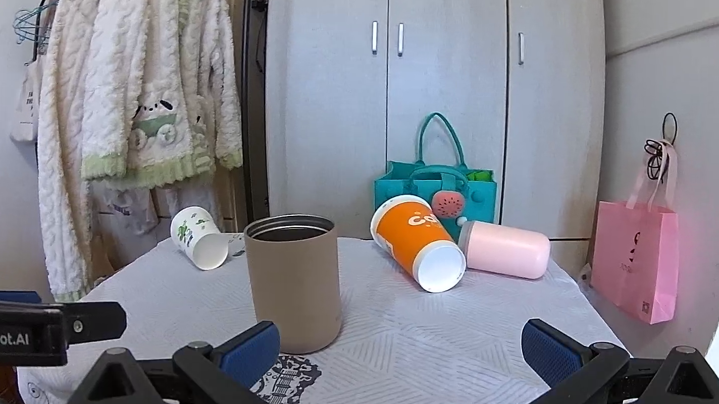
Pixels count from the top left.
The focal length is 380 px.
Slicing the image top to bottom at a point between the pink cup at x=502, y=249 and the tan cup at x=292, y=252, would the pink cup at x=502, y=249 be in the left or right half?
right

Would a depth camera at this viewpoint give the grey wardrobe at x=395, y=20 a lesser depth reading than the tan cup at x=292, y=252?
no

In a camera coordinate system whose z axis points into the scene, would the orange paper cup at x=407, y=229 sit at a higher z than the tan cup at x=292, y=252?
yes

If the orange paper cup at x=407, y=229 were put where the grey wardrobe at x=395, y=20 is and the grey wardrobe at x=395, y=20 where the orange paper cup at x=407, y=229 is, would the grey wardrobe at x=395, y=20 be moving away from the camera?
no

